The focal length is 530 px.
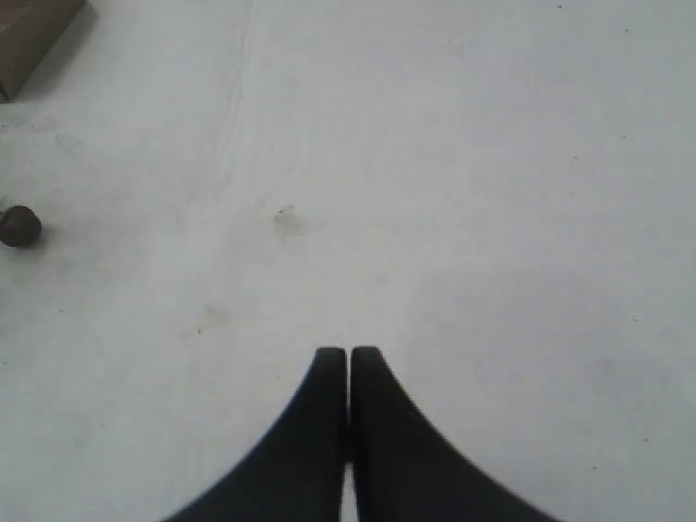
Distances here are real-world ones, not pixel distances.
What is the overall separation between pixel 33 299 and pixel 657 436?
269mm

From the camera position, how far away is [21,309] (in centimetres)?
23.9

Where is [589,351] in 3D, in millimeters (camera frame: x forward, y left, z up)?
(232, -104, -50)

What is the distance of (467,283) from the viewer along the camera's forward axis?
0.834ft

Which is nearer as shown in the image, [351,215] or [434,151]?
[351,215]

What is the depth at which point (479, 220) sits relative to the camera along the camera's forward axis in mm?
280

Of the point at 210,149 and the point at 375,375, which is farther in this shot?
the point at 210,149

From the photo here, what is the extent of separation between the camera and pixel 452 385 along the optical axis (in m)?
0.220

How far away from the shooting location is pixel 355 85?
357 mm

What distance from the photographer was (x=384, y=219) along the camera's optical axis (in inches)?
11.00

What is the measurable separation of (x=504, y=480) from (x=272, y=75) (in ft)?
0.918

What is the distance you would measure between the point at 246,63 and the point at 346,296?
8.02 inches

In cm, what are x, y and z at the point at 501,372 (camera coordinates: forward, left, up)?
(22.5, -6.4, -5.7)

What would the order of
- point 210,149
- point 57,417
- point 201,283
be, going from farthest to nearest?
1. point 210,149
2. point 201,283
3. point 57,417

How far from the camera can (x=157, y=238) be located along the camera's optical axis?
268 mm

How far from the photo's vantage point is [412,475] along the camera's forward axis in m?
0.070

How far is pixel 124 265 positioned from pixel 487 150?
20.9 cm

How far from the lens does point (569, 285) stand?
0.254 metres

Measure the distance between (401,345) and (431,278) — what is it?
0.039 m

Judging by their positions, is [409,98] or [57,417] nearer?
[57,417]

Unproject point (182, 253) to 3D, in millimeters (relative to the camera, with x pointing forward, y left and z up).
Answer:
(261, 82, -9)

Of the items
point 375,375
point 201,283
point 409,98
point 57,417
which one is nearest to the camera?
point 375,375

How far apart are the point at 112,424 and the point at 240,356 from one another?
0.176 feet
